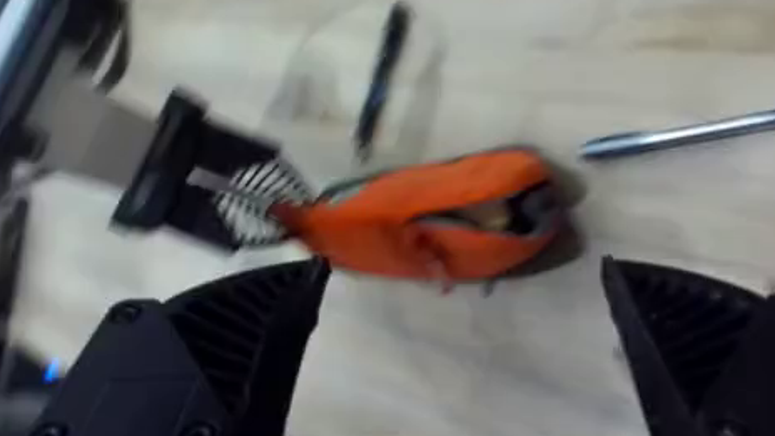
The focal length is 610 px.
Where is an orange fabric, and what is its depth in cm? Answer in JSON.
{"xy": [361, 231], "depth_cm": 41.2}
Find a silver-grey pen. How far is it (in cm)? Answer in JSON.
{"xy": [628, 142], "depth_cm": 40.5}
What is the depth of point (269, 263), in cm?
57.6
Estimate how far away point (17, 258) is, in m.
0.835
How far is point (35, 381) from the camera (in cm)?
77.2
